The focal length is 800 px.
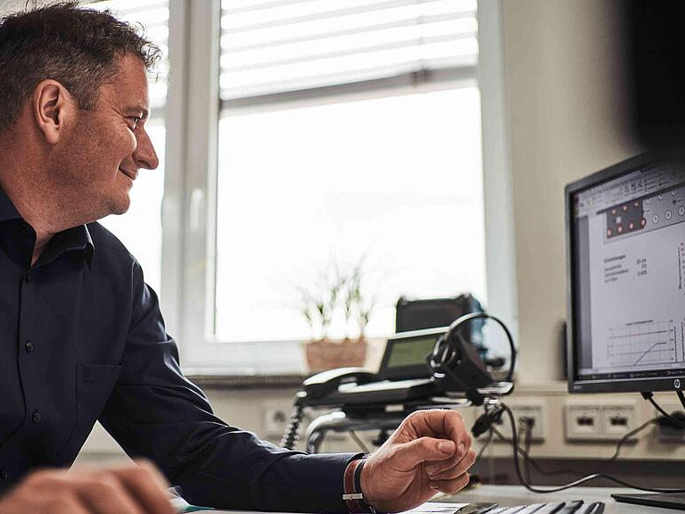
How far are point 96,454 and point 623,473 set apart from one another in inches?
50.7

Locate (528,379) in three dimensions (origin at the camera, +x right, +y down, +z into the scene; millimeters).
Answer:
(399, 264, 1752)

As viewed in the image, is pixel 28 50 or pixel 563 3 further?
pixel 28 50

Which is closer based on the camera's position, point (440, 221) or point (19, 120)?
point (19, 120)

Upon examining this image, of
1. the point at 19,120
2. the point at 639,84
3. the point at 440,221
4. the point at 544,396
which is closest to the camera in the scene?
the point at 639,84

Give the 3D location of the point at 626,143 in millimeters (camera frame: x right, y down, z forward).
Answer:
(95, -38, 274)

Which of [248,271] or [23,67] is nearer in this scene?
[23,67]

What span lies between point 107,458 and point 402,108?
1.23 metres

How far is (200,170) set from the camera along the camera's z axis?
2.32m

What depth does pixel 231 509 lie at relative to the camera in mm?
1027

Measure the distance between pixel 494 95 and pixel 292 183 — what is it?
2.02 ft

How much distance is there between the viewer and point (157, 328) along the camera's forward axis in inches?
46.4

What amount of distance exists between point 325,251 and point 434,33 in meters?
0.66

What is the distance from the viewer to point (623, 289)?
1.21 metres

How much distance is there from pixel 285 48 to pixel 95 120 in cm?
141

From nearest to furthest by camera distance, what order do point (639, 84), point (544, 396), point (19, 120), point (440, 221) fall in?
point (639, 84), point (19, 120), point (544, 396), point (440, 221)

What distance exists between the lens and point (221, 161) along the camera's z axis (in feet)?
7.78

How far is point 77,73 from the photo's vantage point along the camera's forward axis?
1022 mm

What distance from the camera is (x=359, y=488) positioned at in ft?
3.06

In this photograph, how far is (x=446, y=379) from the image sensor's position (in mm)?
1321

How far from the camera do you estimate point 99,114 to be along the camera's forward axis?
104 centimetres

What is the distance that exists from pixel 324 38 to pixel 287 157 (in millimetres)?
362

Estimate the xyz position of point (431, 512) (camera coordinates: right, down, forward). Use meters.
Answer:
(0.10, 0.29, 0.91)
